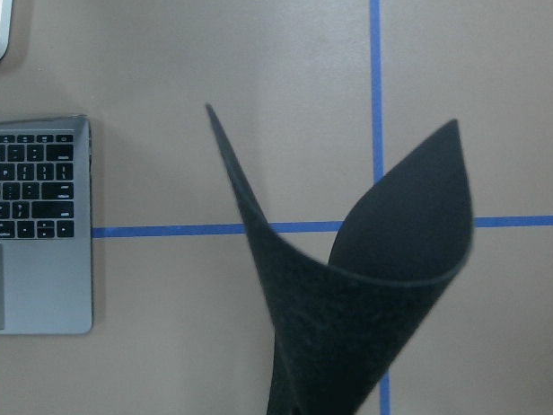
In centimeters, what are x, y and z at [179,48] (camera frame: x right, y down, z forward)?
(-9.5, -15.6, 40.3)

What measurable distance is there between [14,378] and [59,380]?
0.044 m

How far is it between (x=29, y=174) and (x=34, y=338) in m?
0.159

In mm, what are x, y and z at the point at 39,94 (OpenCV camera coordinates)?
(-231, -110, 401)

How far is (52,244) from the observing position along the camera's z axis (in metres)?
0.397

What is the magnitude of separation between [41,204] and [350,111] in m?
0.311

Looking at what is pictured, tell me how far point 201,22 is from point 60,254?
0.262 meters

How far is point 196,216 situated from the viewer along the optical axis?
404 mm

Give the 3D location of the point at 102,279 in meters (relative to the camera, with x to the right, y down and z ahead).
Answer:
(-0.169, 0.070, 0.402)

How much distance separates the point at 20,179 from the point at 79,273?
10.6 cm

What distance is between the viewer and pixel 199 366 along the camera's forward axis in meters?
0.405

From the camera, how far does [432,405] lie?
408 mm

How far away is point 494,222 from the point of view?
16.02 inches

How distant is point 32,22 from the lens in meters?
0.402

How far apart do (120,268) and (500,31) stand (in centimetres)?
43.8

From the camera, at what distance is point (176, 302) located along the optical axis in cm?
40.4

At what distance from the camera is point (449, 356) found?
40.8 centimetres

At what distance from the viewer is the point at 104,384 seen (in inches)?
15.91
